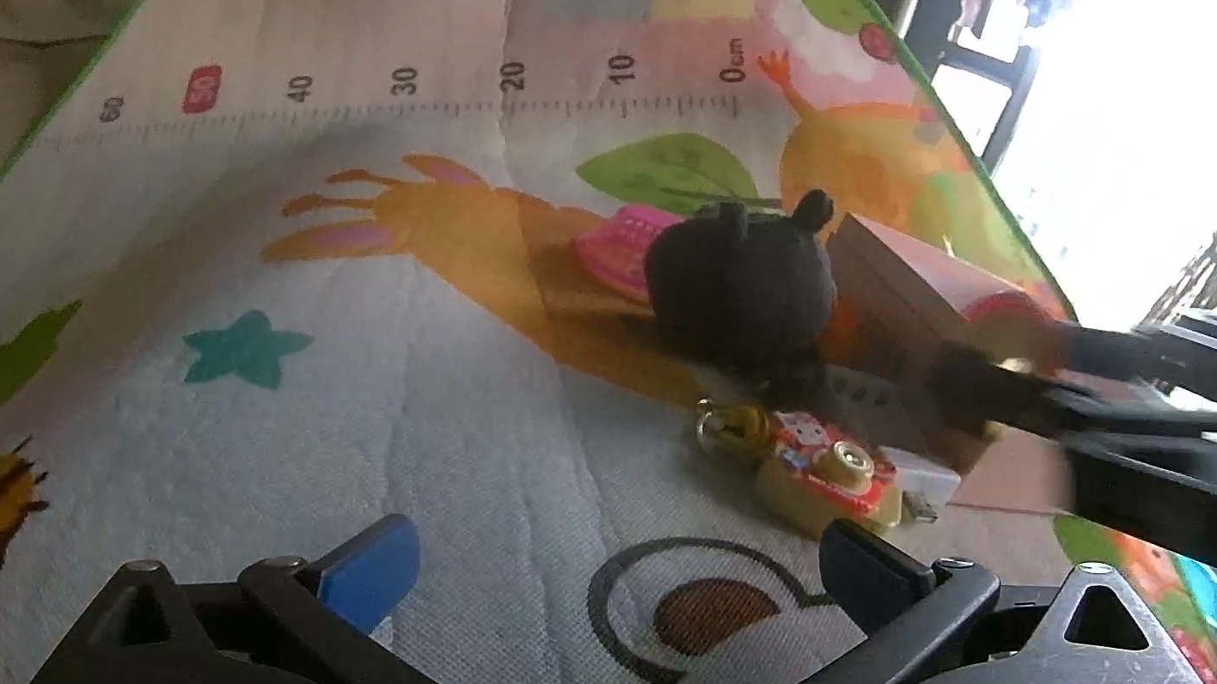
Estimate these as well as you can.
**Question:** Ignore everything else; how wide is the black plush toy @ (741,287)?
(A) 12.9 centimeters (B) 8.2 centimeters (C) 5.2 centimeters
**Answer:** (B) 8.2 centimeters

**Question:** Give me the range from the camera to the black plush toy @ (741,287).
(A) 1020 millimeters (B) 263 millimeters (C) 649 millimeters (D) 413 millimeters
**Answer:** (B) 263 millimeters

